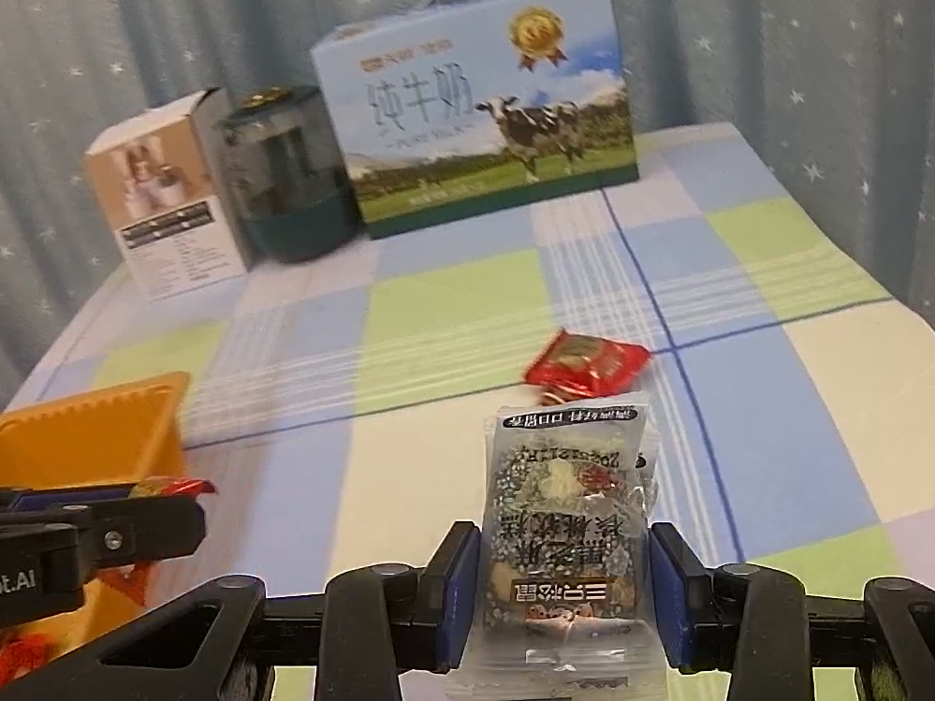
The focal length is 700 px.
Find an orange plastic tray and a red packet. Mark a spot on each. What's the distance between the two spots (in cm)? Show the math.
Orange plastic tray: pixel (109, 435), depth ≈ 43.5 cm
Red packet: pixel (577, 368), depth ≈ 42.9 cm
Offset in the image plane ≈ 34.5 cm
Depth offset = 43.5 − 42.9 = 0.6 cm
Straight-line distance = √(offset in the image plane² + depth offset²) = √(34.5² + 0.6²) = 34.5 cm
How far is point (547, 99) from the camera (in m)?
0.608
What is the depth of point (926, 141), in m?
0.935
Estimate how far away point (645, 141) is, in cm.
74.9
